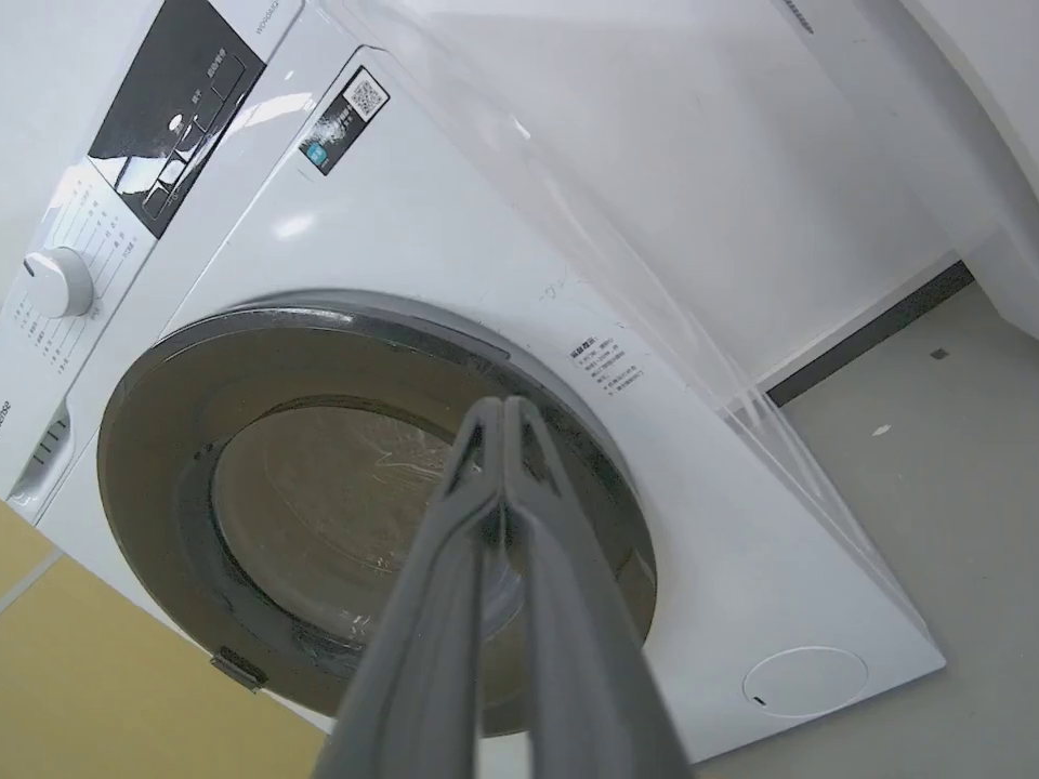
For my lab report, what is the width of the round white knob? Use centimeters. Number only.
5.5

